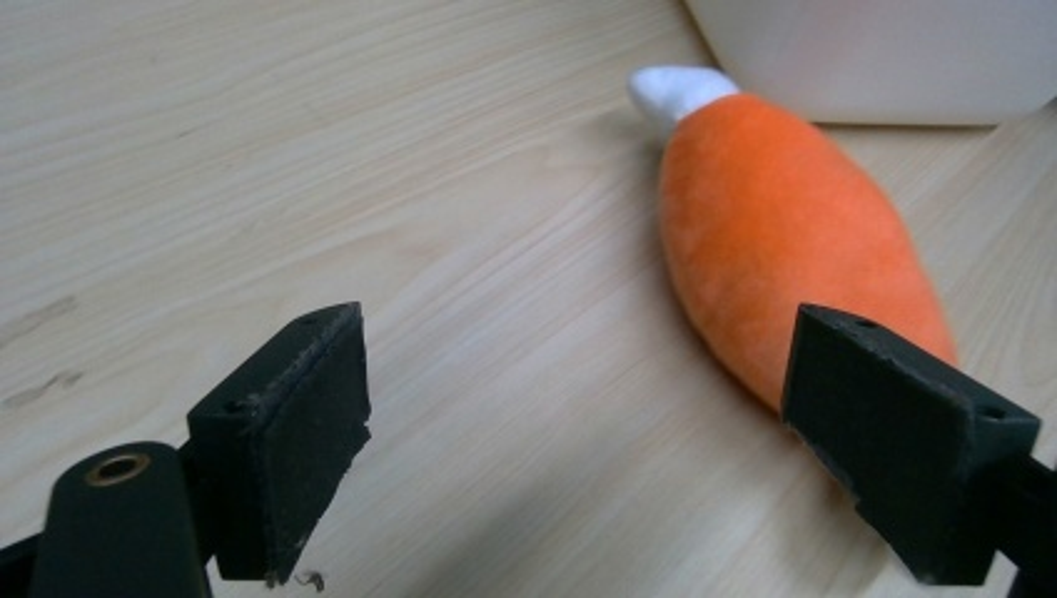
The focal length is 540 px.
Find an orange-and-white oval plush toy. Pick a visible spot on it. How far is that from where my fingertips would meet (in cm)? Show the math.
Where the fingertips would meet: pixel (574, 335), depth ≈ 11.4 cm
Orange-and-white oval plush toy: pixel (784, 230), depth ≈ 15.5 cm
Ahead = object depth - fingertip depth = 15.5 - 11.4 = 4.1 cm
Right of the fingertips ≈ 6.4 cm
Down from the fingertips ≈ -2.7 cm
Straight-line distance = sqrt(ahead^2 + right^2 + down^2) = sqrt(4.1^2 + 6.4^2 + (-2.7)^2) = 8.1 cm
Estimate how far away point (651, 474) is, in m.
0.160
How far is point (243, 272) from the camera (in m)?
0.182
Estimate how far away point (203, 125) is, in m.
0.216
